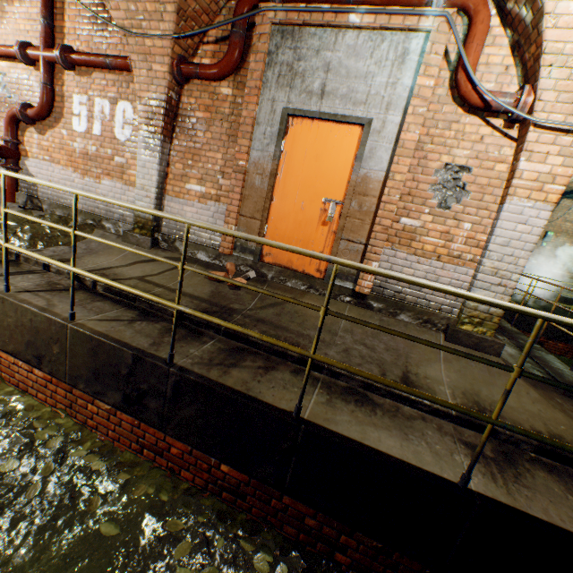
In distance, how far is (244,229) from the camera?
4.52 metres

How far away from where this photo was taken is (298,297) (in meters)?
4.19

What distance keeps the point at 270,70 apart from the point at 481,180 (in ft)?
10.3

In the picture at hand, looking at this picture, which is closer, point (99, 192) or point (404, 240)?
point (404, 240)

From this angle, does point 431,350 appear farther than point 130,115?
No

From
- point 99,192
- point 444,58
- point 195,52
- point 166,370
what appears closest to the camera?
point 166,370

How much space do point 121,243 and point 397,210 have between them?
4.57m

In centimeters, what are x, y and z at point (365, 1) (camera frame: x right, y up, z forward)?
(95, 343, 345)

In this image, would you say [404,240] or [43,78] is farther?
[43,78]

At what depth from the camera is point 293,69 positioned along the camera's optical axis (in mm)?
3883

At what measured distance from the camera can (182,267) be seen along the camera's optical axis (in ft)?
7.90

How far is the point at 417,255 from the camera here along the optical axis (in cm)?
388

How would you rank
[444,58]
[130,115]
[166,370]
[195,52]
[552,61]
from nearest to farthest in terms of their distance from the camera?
1. [166,370]
2. [552,61]
3. [444,58]
4. [195,52]
5. [130,115]

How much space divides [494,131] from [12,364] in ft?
20.9

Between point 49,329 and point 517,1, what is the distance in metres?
5.85

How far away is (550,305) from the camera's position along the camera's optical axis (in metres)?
11.3

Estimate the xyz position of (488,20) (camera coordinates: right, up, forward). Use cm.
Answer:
(218, 288, 310)

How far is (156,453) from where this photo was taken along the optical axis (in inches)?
115

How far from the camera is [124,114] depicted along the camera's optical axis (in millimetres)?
4941

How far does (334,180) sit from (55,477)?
207 inches

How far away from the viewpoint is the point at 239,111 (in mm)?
4301

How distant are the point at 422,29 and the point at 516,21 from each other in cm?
92

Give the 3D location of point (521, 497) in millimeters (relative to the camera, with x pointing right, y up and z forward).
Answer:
(1666, -1495, 2031)
